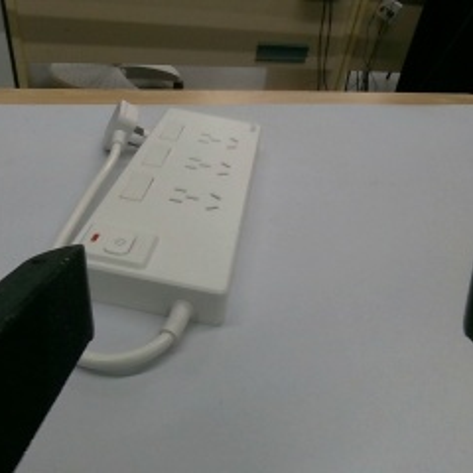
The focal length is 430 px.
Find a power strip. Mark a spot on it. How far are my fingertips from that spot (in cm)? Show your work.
Where the fingertips would meet: pixel (269, 265), depth ≈ 11.4 cm
Power strip: pixel (158, 235), depth ≈ 24.1 cm
Forward = object depth − fingertip depth = 24.1 − 11.4 = 12.7 cm
Right of the fingertips ≈ -5.1 cm
Down from the fingertips ≈ -0.8 cm
Total distance = √(forward² + right² + down²) = √(12.7² + (-5.1)² + (-0.8)²) = 13.7 cm
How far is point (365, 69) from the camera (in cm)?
167.3
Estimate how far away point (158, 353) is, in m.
0.20
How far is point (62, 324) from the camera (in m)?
0.08
